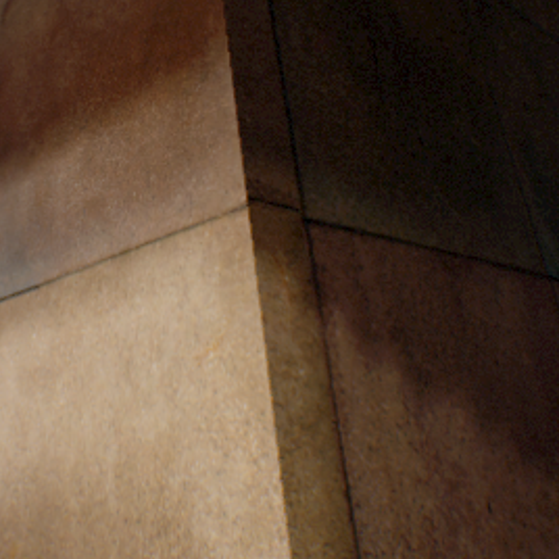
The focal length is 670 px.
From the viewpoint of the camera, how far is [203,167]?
1.77 meters

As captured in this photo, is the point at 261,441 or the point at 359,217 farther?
the point at 359,217

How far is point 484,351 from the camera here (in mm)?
2387

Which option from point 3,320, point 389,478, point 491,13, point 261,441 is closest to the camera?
point 261,441

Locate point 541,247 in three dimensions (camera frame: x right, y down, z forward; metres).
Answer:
(1.01, -0.17, 3.01)

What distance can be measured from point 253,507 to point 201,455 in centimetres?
18

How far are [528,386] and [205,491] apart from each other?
4.30 feet

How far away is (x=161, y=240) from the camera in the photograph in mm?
1853

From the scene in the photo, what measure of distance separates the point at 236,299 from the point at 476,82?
1.91 meters

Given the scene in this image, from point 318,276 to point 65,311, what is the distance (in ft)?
2.78

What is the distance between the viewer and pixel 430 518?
193 cm

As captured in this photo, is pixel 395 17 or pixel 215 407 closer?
pixel 215 407

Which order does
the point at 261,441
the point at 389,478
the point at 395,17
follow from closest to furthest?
the point at 261,441 < the point at 389,478 < the point at 395,17

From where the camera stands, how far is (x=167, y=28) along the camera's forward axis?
6.30 ft

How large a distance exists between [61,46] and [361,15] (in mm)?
1131

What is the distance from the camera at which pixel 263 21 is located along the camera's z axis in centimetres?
190

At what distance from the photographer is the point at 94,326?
2020 millimetres

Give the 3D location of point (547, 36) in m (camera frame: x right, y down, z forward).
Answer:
(1.53, -1.44, 4.08)

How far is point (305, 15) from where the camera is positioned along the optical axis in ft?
6.88

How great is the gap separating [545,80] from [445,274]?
1991mm

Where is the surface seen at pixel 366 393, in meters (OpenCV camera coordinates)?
(0.19, 0.26, 1.85)

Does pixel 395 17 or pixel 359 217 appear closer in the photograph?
pixel 359 217

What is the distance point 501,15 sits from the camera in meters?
3.58
